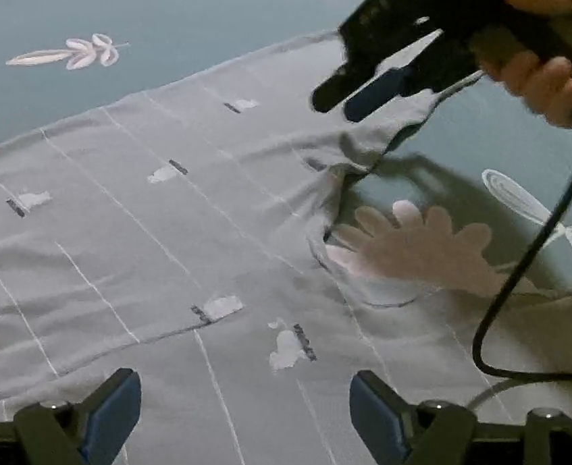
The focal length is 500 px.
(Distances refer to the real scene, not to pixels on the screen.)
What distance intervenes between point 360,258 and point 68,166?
20.6 centimetres

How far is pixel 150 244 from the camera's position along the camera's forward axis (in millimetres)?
286

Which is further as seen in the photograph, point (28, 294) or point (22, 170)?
point (22, 170)

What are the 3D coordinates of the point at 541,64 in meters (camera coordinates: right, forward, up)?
(0.138, 0.235, 0.091)

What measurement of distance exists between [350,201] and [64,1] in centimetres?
48.0

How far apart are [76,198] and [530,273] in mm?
303

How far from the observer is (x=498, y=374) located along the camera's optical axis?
0.832 ft

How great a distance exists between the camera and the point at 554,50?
0.224 m

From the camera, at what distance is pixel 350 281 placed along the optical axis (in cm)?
28.2

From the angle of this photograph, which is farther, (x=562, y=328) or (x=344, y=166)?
(x=344, y=166)

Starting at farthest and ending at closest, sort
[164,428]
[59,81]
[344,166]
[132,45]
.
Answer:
[132,45] > [59,81] > [344,166] > [164,428]

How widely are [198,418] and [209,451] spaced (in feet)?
0.055

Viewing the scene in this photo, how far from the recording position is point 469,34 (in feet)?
0.825

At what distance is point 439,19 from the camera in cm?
24.4

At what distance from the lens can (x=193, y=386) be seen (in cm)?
22.6

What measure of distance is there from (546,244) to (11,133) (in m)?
0.415

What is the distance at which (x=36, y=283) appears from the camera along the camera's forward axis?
0.253 metres

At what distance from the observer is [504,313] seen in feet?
0.930

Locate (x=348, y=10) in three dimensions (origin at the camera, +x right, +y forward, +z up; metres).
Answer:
(0.083, 0.592, 0.281)

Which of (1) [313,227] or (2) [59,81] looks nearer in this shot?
(1) [313,227]

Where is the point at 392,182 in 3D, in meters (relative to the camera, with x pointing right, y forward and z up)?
(0.076, 0.356, 0.036)

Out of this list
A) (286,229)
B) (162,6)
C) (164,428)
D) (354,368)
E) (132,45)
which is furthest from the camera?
(162,6)

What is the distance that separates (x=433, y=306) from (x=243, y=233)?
0.393ft
